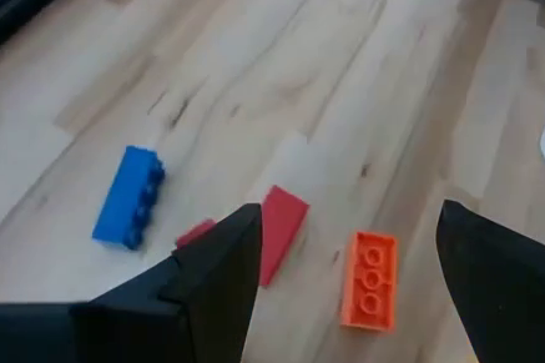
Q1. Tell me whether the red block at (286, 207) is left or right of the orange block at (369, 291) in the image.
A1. Left.

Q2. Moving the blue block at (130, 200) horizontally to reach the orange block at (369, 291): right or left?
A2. Right.

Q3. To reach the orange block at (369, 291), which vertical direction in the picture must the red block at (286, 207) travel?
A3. Down.

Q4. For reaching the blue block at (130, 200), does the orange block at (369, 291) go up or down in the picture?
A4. Up.

